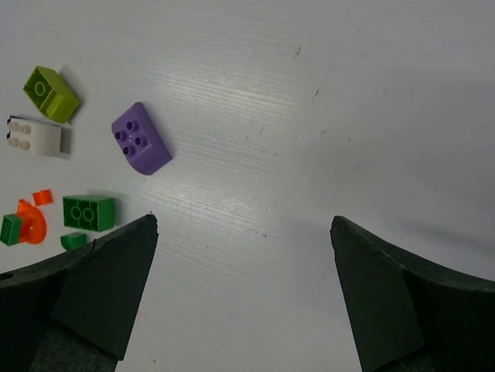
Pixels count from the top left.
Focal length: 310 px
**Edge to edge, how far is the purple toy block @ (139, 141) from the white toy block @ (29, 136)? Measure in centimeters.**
Approximately 7.8 cm.

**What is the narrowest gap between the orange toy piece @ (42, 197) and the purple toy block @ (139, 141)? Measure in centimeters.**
Approximately 13.1 cm.

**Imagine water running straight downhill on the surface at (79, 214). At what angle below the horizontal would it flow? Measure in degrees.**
Approximately 1 degree.

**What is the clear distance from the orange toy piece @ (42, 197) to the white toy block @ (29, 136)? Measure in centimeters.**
Approximately 4.7 cm.

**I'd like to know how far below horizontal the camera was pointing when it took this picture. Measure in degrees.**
Approximately 69 degrees.

